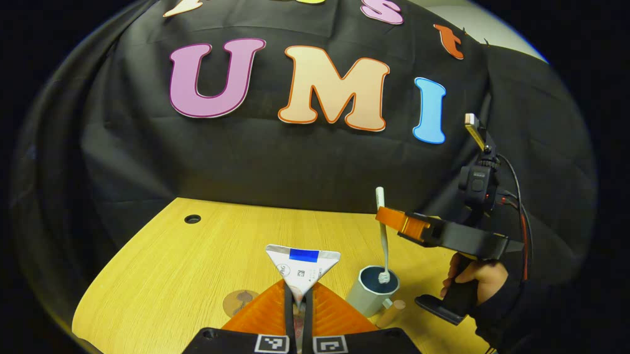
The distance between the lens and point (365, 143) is 24.3 inches.
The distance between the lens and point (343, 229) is 23.8 inches.
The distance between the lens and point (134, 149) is 18.8 inches.
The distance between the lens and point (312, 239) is 21.0 inches.
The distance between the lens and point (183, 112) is 19.3 inches.
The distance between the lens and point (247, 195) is 25.6 inches.
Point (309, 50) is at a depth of 18.9 inches.
